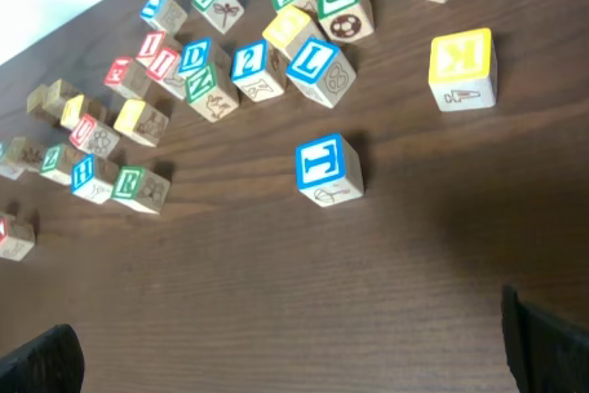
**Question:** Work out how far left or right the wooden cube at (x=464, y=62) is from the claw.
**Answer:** 9.4 cm right, roughly.

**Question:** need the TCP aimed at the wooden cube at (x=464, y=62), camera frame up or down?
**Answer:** The gripper should go up.

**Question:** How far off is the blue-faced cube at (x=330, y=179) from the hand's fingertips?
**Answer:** I estimate 15.0 cm.

